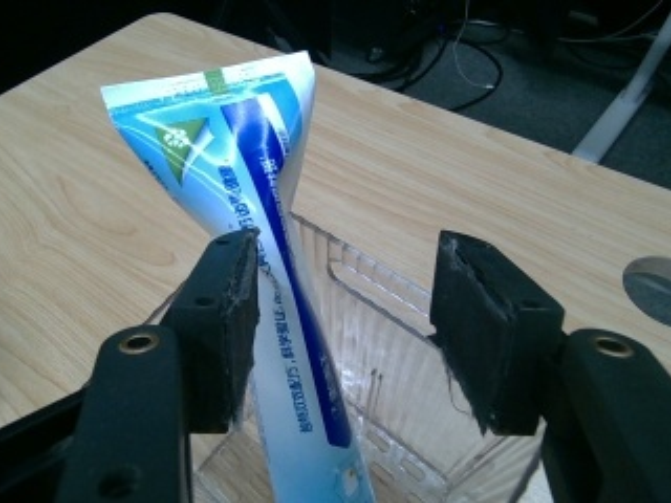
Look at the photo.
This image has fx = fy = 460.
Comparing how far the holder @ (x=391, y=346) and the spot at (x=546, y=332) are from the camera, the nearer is the spot at (x=546, y=332).
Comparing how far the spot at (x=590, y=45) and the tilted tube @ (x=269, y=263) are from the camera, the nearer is the tilted tube @ (x=269, y=263).
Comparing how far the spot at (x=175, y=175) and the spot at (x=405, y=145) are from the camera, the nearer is the spot at (x=175, y=175).
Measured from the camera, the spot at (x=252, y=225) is 11.5 cm away.
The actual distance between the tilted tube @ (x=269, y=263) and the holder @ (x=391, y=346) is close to 7.4 cm.
